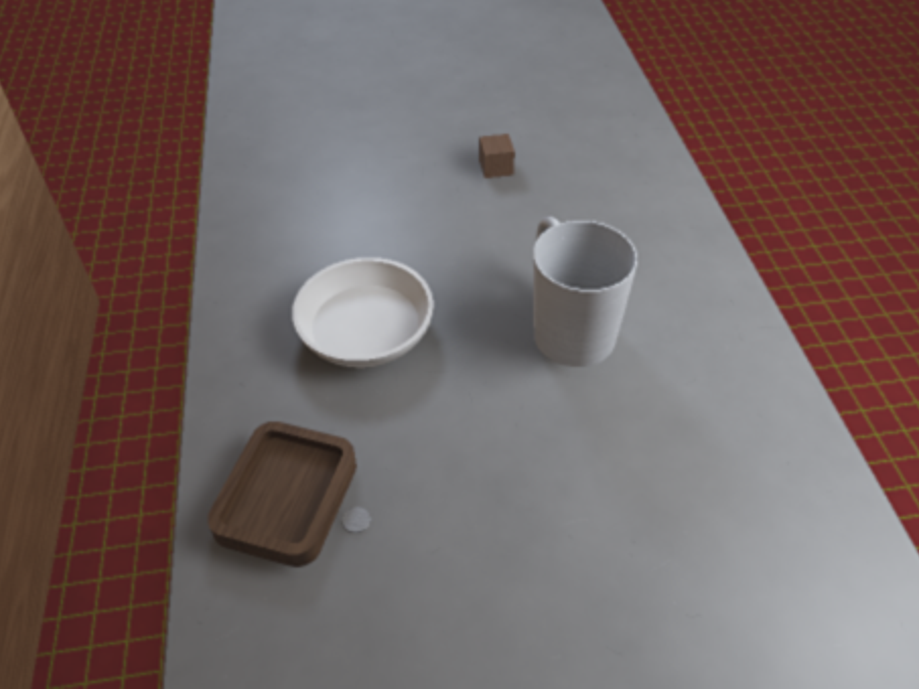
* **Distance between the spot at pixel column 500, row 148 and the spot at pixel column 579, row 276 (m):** 0.198
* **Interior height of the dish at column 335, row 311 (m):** 0.021
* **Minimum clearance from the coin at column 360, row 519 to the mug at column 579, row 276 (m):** 0.201
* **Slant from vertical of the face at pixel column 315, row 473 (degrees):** 90
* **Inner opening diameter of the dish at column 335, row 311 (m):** 0.111
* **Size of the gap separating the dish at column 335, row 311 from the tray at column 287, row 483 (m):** 0.064
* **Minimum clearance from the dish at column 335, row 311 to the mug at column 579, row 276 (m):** 0.085
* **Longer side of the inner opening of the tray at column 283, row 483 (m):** 0.082
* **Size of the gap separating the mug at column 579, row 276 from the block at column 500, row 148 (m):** 0.146
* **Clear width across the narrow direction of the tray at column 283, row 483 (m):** 0.065
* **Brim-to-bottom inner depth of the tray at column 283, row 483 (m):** 0.010
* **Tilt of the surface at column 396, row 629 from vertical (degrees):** 90
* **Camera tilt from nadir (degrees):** 41
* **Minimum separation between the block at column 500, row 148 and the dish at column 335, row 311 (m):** 0.172
